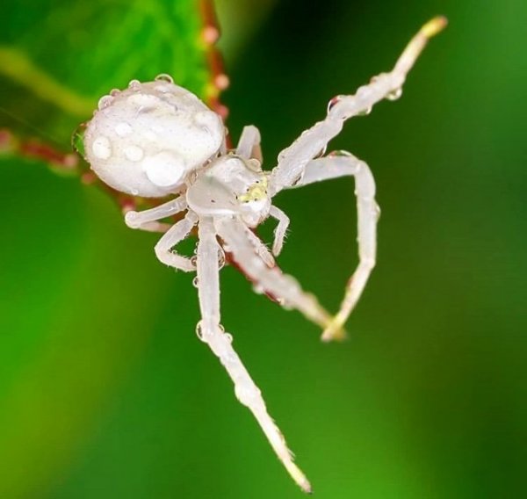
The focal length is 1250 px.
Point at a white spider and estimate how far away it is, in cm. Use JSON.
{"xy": [235, 197], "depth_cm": 4.9}
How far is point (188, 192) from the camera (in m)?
0.049
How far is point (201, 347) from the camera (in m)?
0.045
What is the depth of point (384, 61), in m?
0.047
